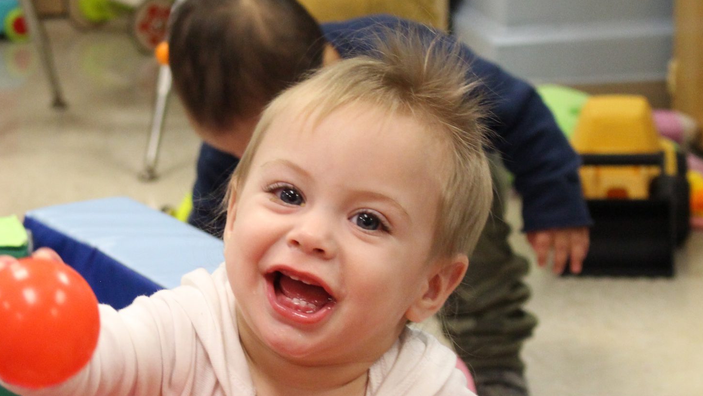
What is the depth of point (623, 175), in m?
3.37
